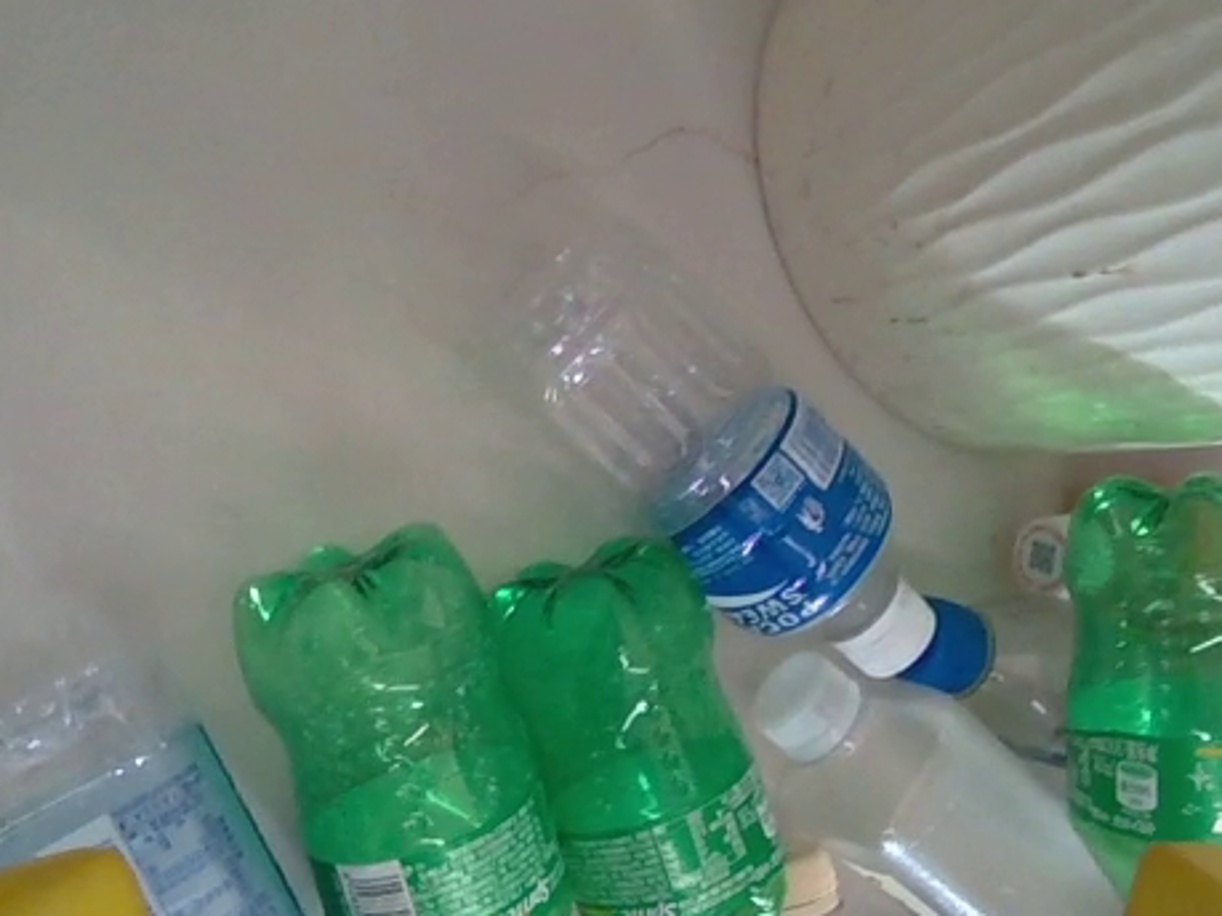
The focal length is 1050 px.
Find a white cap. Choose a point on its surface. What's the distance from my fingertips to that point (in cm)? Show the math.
Where the fingertips would meet: at (634, 902), depth ≈ 9.4 cm
White cap: at (808, 701), depth ≈ 31.4 cm
Ahead = object depth - fingertip depth = 31.4 - 9.4 = 22.0 cm
Right of the fingertips ≈ 5.6 cm
Down from the fingertips ≈ 2.2 cm
Total distance = sqrt(ahead^2 + right^2 + down^2) = sqrt(22.0^2 + 5.6^2 + 2.2^2) = 22.8 cm
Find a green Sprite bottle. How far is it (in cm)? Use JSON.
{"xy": [1186, 579], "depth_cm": 28.9}
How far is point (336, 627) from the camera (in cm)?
23.9
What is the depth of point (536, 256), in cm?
32.7
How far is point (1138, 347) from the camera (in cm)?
27.5
